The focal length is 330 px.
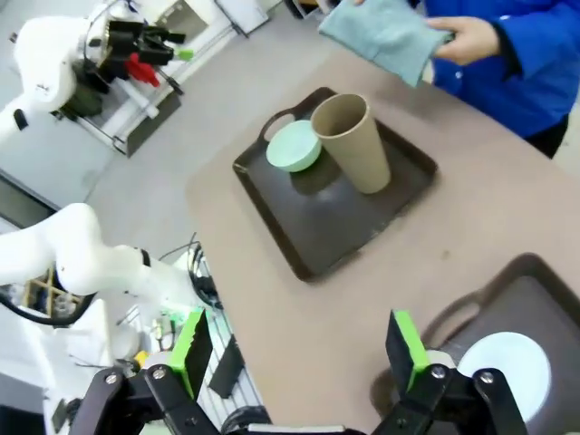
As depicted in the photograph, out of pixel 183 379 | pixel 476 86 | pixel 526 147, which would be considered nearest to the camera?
pixel 183 379

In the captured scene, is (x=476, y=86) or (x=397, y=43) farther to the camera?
(x=476, y=86)

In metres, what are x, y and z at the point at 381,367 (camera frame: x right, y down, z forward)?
(0.119, 0.194, 0.411)

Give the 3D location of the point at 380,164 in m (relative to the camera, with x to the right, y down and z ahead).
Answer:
(0.131, -0.092, 0.481)

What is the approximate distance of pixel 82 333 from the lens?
898 millimetres

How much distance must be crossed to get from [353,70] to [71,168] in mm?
3812

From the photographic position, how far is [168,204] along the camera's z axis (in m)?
2.45

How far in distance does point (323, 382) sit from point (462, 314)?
8.66 inches

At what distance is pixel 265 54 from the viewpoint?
9.323ft

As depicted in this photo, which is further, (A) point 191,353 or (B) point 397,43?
(B) point 397,43

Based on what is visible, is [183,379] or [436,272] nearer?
[183,379]

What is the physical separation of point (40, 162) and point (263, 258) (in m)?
3.86

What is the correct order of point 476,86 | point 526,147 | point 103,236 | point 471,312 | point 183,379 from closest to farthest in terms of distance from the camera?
point 183,379, point 471,312, point 526,147, point 476,86, point 103,236

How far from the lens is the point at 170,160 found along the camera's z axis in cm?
276.5

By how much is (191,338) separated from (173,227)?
7.627 feet

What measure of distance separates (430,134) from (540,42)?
26.5 centimetres

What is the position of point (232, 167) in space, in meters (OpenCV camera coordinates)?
(-0.140, -0.133, 0.732)

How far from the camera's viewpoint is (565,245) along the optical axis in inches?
13.50

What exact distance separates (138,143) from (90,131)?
0.61 m

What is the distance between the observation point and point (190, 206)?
2.630 feet

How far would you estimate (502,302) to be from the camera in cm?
36.1

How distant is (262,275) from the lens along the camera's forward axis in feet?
1.92

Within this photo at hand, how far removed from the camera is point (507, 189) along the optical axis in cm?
42.3
